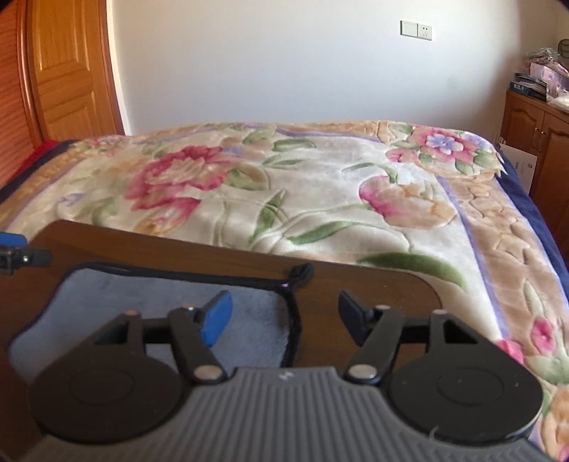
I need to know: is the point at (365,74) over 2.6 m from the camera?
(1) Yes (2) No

(2)

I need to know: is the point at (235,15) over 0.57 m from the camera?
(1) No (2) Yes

(2)

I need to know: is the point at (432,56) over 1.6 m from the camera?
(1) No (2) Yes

(1)

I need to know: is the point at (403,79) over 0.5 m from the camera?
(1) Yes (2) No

(1)

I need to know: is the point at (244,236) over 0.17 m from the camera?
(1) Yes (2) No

(1)

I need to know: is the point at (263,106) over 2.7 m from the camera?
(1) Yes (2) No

(2)

